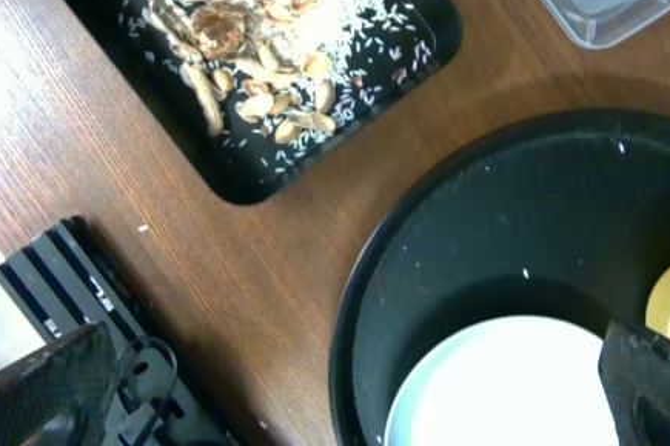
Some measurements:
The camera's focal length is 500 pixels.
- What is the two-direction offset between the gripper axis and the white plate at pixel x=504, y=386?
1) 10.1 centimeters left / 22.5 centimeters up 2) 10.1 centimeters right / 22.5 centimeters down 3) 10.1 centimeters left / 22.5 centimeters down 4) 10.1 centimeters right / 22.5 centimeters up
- 2) 10.1 centimeters right / 22.5 centimeters down
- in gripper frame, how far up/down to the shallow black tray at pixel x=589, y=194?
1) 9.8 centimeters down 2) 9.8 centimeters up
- 1) 9.8 centimeters down
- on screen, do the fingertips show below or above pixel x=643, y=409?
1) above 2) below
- 1) above
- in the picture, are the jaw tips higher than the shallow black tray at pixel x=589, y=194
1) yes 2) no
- 2) no
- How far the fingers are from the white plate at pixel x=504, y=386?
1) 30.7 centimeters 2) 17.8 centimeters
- 1) 30.7 centimeters
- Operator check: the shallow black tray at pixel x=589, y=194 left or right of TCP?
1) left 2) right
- 2) right
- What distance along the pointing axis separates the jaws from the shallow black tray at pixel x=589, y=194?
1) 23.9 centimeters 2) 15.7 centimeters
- 1) 23.9 centimeters
